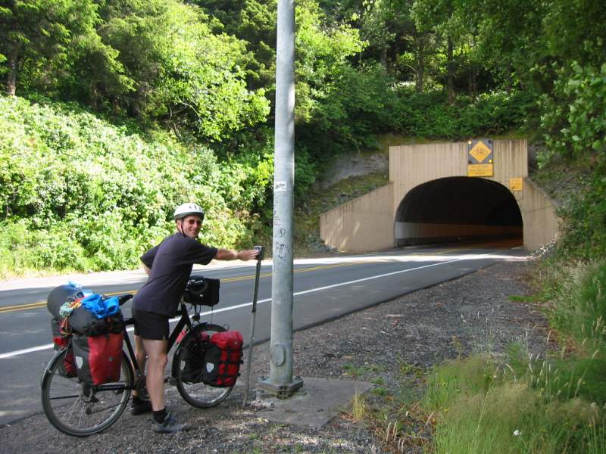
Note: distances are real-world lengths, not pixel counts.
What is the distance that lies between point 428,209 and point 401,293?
28889 mm

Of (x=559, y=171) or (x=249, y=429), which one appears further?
(x=559, y=171)

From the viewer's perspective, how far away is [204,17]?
32.4 metres

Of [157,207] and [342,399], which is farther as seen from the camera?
[157,207]

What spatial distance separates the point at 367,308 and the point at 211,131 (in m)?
20.5

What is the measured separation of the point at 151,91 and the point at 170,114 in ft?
6.43

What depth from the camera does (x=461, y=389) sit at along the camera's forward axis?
4516mm

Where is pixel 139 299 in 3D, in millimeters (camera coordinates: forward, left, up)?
(4336, 1295, -574)

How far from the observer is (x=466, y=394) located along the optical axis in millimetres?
4414

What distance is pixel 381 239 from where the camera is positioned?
34.0 meters

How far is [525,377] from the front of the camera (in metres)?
4.37

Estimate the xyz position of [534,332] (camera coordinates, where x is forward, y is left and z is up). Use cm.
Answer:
(784, -332, -152)

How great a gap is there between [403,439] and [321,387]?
4.96 feet

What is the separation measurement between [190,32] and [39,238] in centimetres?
1613

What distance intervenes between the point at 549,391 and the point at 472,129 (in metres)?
34.4

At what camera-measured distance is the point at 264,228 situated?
2923 cm

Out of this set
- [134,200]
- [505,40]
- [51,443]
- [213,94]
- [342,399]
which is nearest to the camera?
[51,443]

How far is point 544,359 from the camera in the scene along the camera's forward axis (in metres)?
5.11

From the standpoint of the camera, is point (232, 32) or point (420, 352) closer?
point (420, 352)

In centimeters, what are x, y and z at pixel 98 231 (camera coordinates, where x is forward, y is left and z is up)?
(1942, 728, -17)

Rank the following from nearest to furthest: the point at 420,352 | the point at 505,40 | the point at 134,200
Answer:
1. the point at 420,352
2. the point at 505,40
3. the point at 134,200

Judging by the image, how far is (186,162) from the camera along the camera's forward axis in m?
26.3

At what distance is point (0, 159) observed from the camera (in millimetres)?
17922
